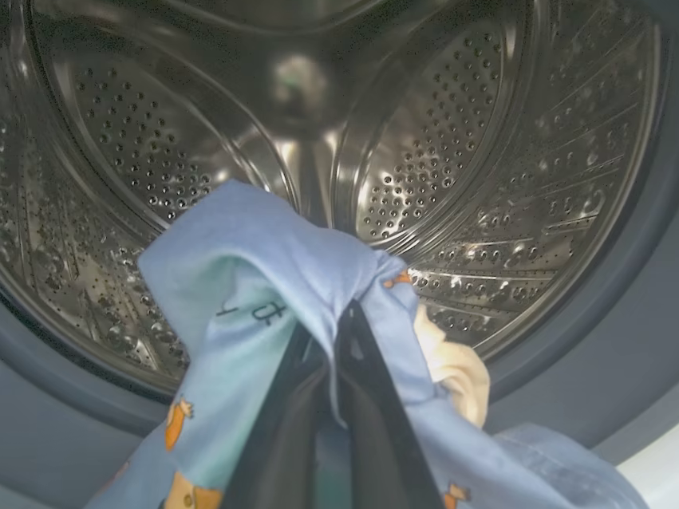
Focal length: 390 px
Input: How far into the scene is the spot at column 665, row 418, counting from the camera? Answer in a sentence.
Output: Relative to the camera, the spot at column 665, row 418 sits at a depth of 151 mm.
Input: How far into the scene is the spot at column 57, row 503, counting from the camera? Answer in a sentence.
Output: Relative to the camera, the spot at column 57, row 503 sits at a depth of 146 mm.
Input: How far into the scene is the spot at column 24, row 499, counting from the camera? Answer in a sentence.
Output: Relative to the camera, the spot at column 24, row 499 sits at a depth of 137 mm.
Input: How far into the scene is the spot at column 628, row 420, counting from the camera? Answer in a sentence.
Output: Relative to the camera, the spot at column 628, row 420 sits at a depth of 161 mm.
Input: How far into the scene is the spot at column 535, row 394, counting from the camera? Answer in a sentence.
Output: Relative to the camera, the spot at column 535, row 394 sits at a depth of 209 mm.
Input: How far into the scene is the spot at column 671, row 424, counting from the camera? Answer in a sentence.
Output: Relative to the camera, the spot at column 671, row 424 sits at a depth of 151 mm.
